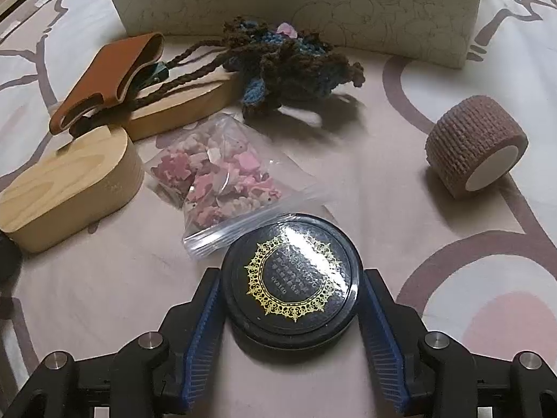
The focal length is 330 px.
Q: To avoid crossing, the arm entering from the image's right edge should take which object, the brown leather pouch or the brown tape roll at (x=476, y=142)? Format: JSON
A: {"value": "the brown tape roll"}
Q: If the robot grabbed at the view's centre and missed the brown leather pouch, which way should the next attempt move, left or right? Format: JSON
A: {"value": "left"}
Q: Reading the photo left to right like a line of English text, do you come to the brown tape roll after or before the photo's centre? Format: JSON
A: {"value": "after"}
